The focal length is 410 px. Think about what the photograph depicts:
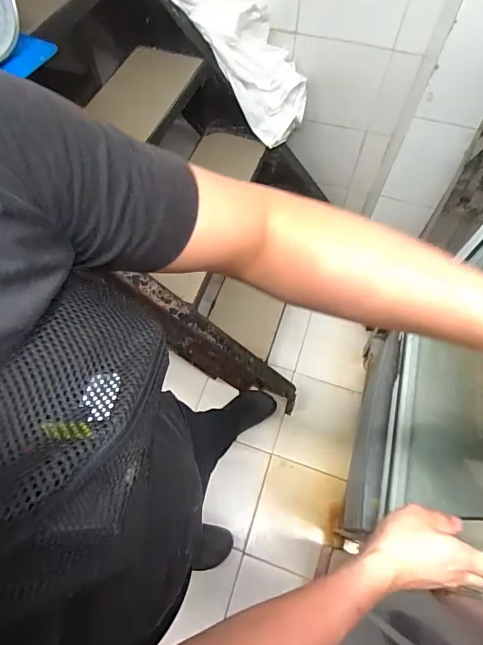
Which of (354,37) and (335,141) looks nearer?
(354,37)

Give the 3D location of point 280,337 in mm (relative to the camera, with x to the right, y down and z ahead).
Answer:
(150, 49, 1603)

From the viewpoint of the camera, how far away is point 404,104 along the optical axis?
1372 millimetres

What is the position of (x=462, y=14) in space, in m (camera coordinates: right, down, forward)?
(0.478, -0.667, 0.838)

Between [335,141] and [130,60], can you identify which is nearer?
[130,60]

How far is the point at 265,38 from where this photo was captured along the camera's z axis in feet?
4.094

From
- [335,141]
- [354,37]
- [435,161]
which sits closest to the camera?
[435,161]

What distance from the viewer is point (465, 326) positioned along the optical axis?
261 mm

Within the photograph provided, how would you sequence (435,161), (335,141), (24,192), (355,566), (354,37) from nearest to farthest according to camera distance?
(24,192) < (355,566) < (435,161) < (354,37) < (335,141)

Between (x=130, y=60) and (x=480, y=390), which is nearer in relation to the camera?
(x=480, y=390)

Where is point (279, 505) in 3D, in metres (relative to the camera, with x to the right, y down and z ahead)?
(0.124, 0.585, 1.397)

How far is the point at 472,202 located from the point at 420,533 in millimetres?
912

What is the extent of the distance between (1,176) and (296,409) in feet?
4.726

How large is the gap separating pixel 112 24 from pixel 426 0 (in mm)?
943

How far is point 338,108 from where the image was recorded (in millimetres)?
1457

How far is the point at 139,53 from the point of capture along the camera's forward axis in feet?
4.208

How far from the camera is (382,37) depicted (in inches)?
48.06

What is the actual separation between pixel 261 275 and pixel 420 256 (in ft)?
0.403

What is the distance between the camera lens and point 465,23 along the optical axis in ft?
2.799

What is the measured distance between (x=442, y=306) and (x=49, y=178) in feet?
0.813

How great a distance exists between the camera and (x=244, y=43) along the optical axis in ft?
4.230

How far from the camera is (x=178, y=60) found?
51.28 inches

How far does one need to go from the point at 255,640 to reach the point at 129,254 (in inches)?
13.85
